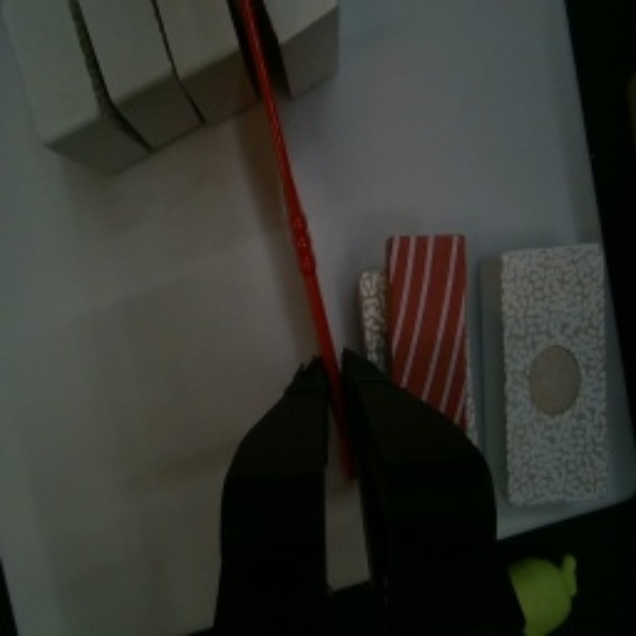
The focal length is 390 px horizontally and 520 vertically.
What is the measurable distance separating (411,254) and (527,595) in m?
0.111

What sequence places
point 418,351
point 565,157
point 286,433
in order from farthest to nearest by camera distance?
1. point 565,157
2. point 418,351
3. point 286,433

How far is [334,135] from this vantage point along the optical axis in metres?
0.159

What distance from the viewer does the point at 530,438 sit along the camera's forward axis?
0.450ft

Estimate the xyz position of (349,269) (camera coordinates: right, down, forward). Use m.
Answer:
(0.012, -0.014, 0.158)

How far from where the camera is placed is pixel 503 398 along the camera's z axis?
0.140 meters

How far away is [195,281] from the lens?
16.1cm

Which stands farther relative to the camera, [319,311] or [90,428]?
[90,428]

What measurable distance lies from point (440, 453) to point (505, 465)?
0.079 metres

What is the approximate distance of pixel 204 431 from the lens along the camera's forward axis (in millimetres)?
159

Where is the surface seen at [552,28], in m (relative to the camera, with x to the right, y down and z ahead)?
(0.093, -0.086, 0.154)

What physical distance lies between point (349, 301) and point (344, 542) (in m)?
0.072

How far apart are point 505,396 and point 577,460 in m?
0.030

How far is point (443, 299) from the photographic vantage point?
0.411ft

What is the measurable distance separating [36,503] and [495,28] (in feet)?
0.789

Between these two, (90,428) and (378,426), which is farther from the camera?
(90,428)

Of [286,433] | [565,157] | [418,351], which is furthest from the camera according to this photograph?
[565,157]

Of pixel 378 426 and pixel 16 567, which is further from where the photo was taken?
pixel 16 567

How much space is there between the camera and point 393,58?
0.158 m

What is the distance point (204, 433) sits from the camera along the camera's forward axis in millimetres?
159

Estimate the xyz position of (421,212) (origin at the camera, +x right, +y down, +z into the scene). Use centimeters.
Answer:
(4.1, -3.1, 15.7)

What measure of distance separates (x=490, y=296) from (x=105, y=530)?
0.555 feet

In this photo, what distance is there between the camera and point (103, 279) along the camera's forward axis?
0.162m
